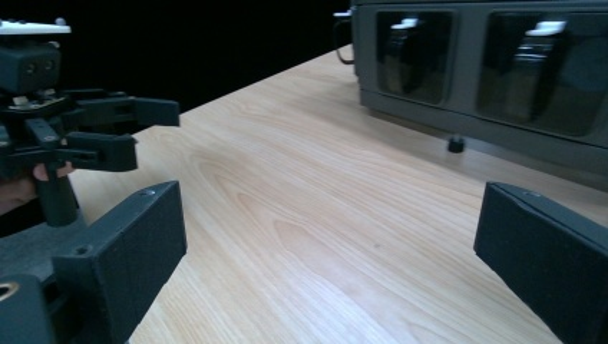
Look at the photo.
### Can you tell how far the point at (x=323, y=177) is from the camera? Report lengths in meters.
0.30 m

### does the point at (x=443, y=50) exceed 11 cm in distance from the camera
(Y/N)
Y

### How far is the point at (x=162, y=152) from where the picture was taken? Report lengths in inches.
15 in

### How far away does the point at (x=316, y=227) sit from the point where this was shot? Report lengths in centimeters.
25 cm

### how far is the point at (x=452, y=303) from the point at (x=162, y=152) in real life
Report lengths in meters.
0.35 m

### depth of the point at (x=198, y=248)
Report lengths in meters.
0.24 m

